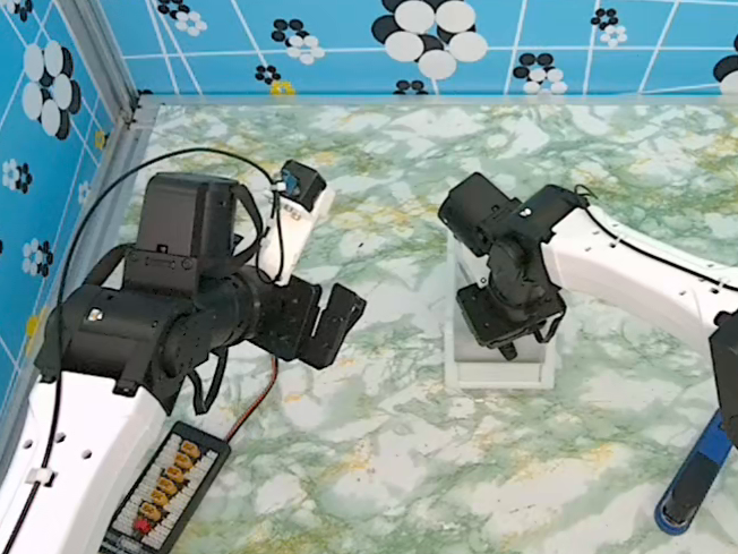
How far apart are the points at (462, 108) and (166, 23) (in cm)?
43.2
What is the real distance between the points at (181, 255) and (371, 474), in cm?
43.8
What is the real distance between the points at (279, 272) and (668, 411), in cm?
50.8
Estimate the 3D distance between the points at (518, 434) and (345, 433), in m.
0.189
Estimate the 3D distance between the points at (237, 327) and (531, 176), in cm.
60.1
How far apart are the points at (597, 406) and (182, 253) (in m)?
0.549
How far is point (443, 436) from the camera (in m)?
0.906
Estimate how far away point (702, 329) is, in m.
0.592
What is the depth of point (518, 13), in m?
1.162
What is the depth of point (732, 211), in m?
1.100
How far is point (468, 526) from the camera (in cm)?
84.8
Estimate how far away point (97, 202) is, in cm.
55.7
